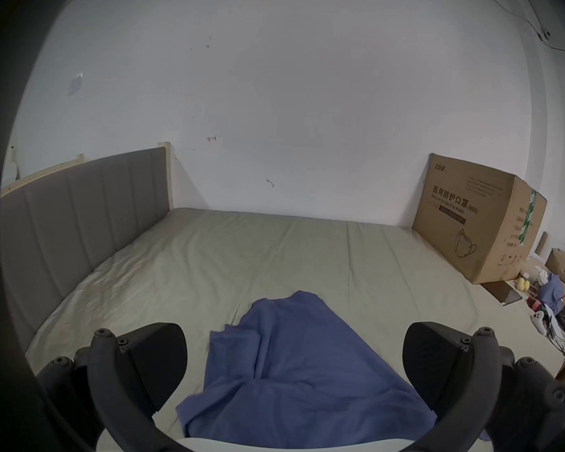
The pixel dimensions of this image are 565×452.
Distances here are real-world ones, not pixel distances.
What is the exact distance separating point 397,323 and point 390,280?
0.20 metres

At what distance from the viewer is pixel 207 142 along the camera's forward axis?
3.139 feet

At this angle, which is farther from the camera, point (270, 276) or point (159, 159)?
point (159, 159)

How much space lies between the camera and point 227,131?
0.94 m

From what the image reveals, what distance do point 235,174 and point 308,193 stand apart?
411 millimetres

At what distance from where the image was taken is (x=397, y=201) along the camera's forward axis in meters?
1.06

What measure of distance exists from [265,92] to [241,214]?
0.65 m

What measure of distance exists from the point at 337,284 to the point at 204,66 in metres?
1.21

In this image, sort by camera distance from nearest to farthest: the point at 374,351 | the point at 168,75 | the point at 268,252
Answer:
the point at 374,351
the point at 268,252
the point at 168,75

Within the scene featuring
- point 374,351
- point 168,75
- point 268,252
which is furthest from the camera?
point 168,75

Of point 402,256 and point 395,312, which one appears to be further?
point 402,256

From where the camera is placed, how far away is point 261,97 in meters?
0.86

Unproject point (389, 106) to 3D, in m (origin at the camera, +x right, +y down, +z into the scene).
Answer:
(0.566, -0.651, 0.832)

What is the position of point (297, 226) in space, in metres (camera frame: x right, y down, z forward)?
(0.071, 0.000, 0.957)

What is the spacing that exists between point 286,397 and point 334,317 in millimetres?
233

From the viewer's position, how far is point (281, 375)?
30.3 cm

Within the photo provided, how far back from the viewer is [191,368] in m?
0.29

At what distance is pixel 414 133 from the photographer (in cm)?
87.8

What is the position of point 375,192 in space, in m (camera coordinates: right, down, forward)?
(0.530, -0.195, 1.039)

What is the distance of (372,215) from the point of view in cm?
109.7

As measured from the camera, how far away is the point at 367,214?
1095 mm

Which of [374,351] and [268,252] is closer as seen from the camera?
[374,351]

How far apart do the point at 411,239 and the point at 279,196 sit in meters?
0.77
